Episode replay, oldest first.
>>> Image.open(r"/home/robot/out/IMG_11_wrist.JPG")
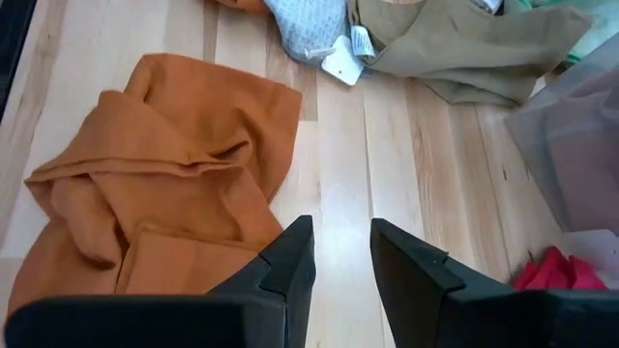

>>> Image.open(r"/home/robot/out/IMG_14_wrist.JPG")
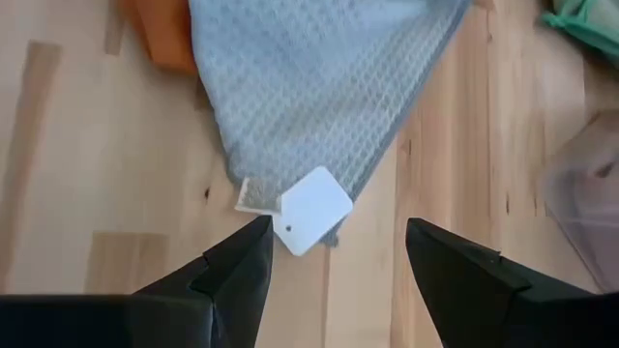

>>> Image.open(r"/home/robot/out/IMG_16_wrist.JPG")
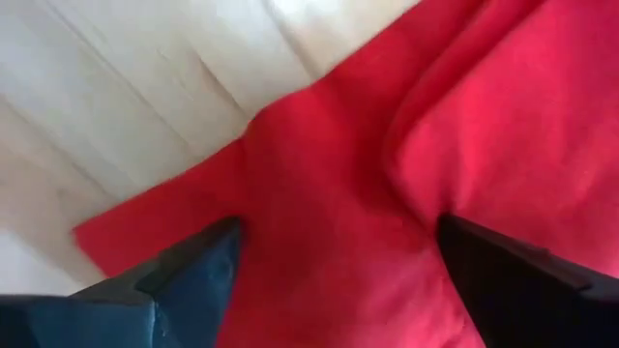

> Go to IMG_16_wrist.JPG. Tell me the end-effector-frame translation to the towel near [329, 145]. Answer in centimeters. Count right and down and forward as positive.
[-0.5, -2.7, 1.0]
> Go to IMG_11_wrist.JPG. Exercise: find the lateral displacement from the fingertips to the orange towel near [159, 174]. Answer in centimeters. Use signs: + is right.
-10.6
